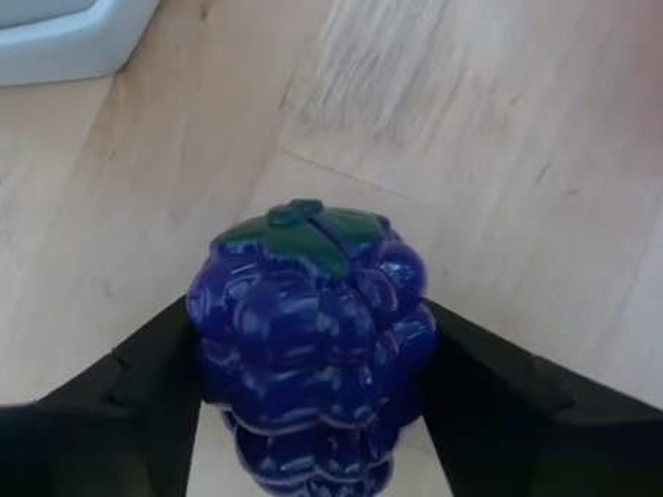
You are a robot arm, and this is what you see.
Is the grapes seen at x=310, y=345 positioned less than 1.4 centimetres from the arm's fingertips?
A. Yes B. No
B
